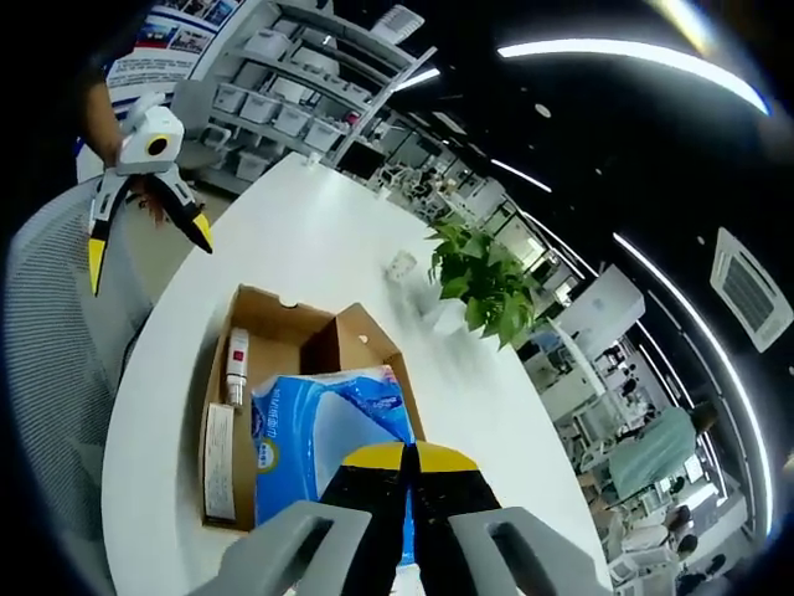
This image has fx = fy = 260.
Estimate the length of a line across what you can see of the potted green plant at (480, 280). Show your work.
True span ≈ 36.2 cm
Edge pixels: (434, 230), (524, 328)
Span in pixels = √((524 - 434)² + (328 - 230)²) = 133 px
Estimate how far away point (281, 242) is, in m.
0.562
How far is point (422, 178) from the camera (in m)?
5.813
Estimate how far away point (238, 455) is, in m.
0.226
